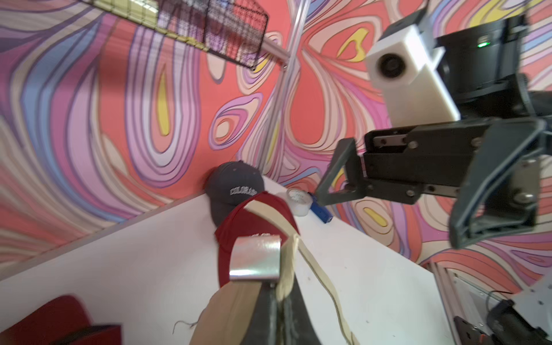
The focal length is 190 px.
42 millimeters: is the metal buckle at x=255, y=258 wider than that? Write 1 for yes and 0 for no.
0
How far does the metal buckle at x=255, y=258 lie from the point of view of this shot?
81 millimeters
